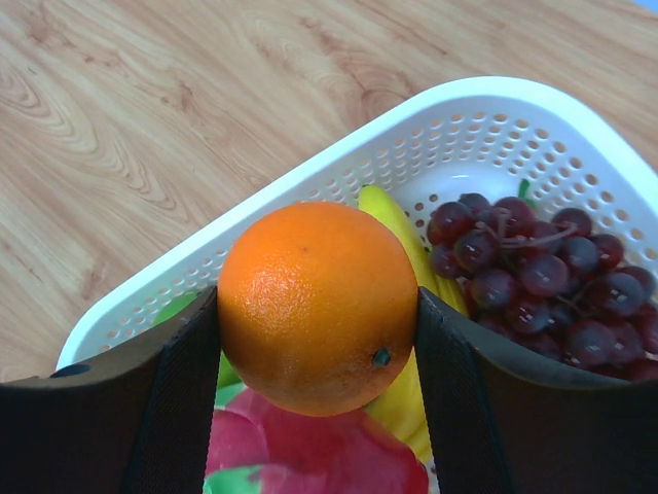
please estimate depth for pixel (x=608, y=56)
27.5 centimeters.
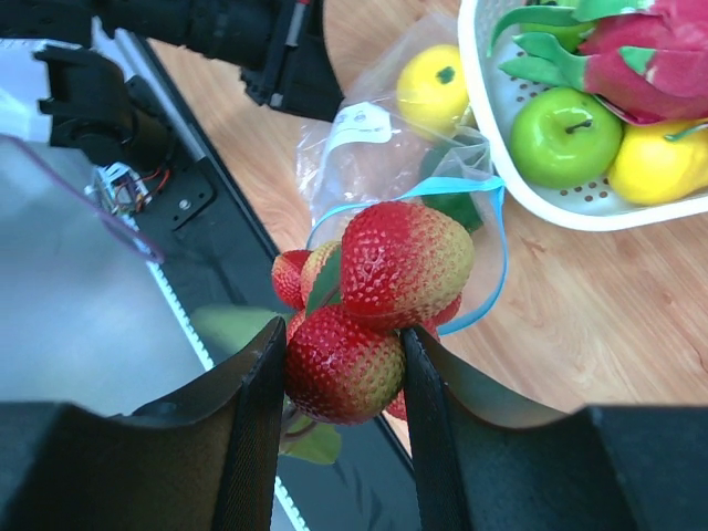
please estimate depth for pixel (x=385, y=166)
30.7 centimeters.
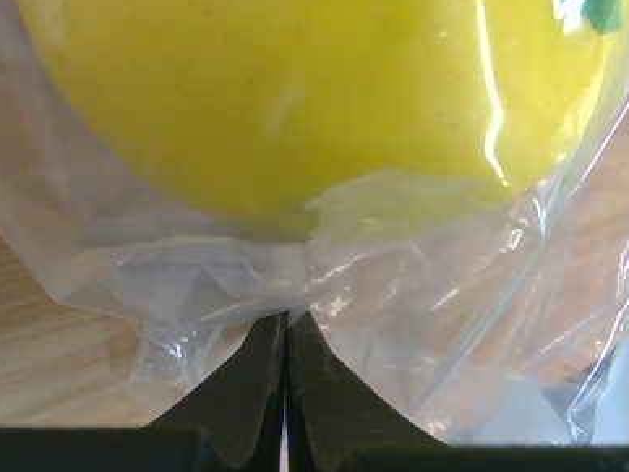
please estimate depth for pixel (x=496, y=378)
21.8 centimeters.
